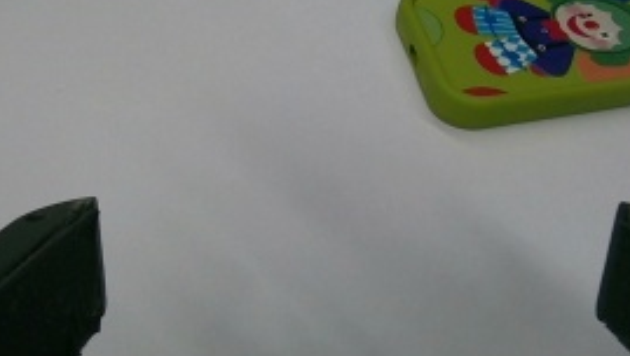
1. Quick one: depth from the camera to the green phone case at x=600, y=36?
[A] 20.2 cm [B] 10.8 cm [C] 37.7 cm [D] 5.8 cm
[A]
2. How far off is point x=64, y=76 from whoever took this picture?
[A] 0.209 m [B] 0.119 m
[A]
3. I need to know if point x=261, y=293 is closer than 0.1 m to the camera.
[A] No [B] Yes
[A]
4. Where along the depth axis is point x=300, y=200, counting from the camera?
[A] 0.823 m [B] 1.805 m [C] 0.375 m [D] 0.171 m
[D]
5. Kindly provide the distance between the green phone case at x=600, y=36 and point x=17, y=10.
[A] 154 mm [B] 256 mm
[B]
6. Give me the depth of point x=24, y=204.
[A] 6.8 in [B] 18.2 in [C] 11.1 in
[A]
